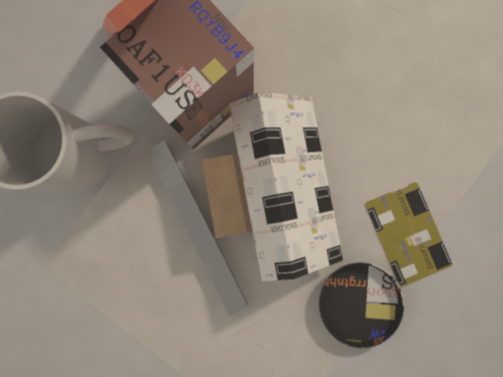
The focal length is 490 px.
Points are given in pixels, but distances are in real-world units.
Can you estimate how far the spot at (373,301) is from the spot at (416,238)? 7.2 cm
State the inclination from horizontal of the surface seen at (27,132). 90°
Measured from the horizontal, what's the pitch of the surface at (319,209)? 48°
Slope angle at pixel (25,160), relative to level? 90°
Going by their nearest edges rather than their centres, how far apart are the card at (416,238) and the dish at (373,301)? 0.5 cm
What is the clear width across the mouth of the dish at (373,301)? 7.5 cm
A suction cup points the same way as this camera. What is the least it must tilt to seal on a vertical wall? 87°
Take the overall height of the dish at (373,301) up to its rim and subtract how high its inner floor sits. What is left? 1.1 cm
